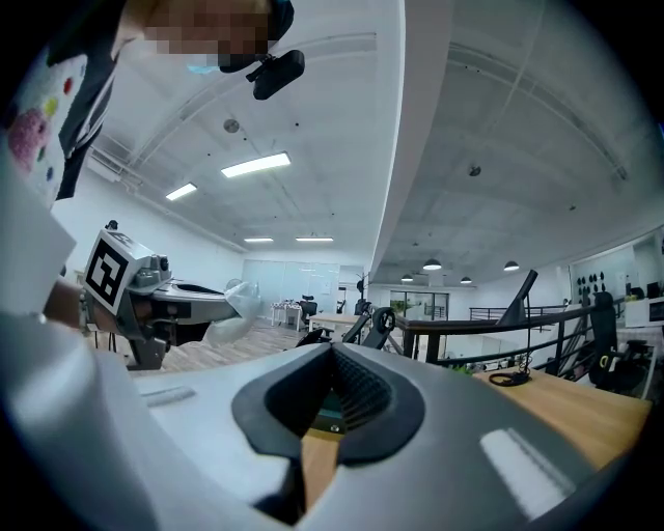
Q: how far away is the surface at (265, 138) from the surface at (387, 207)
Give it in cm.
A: Close to 254.2 cm.
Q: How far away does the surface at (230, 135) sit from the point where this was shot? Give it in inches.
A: 82.9 in from the camera.
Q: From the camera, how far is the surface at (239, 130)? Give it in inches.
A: I'd say 79.8 in.
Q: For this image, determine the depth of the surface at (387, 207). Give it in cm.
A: Approximately 170.9 cm.
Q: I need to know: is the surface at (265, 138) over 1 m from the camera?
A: Yep
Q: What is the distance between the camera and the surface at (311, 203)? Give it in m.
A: 4.377 m, roughly.
